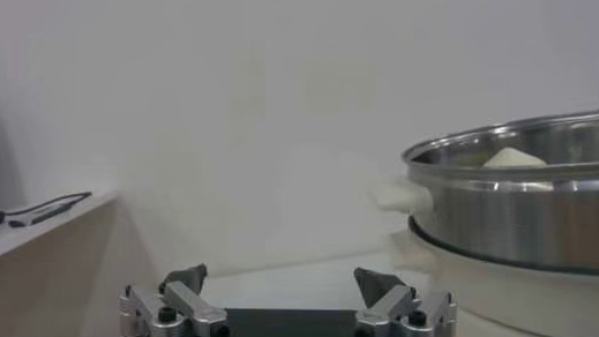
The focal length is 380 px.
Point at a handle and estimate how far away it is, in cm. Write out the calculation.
Position in the image: (399, 195)
Opposite edges: (374, 190), (431, 200)
Span in pixels = sqrt((431 - 374)^2 + (200 - 190)^2) = 58 px
Actual span: about 5.4 cm
Depth = focal length * actual span / span in pixels = 380 * 5.4 / 58 = 35.4 cm
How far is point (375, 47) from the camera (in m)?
0.674
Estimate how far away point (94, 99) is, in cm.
73.7
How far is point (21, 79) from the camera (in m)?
0.746
